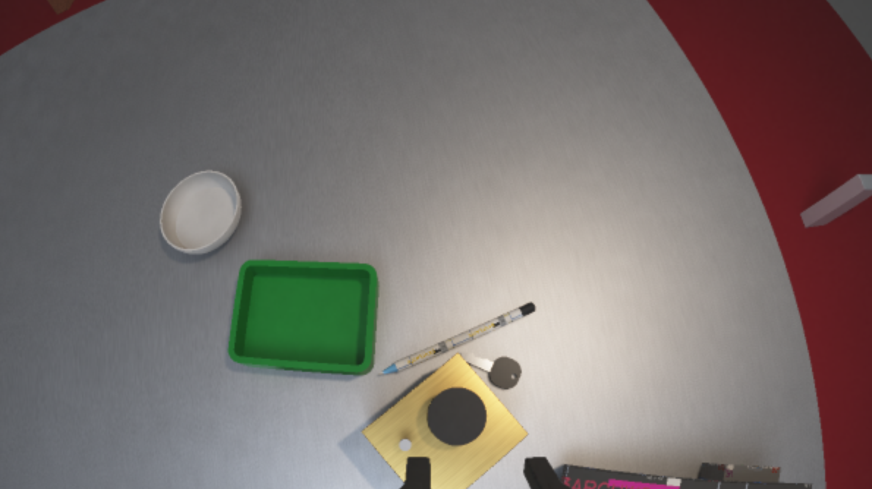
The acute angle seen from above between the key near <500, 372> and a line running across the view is 23 deg.
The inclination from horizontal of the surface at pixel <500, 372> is 0 deg.
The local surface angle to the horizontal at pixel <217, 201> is 0 deg.
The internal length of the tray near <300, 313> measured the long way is 10 centimetres.
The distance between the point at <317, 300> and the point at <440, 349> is 11 centimetres.
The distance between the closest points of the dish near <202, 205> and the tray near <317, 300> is 4 centimetres.
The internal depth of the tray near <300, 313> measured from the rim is 2 centimetres.
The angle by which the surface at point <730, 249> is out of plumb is 90 deg.
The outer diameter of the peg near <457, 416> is 4 centimetres.
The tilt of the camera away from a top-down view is 23 deg.
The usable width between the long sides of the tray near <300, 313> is 7 centimetres.
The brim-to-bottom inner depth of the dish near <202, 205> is 2 centimetres.
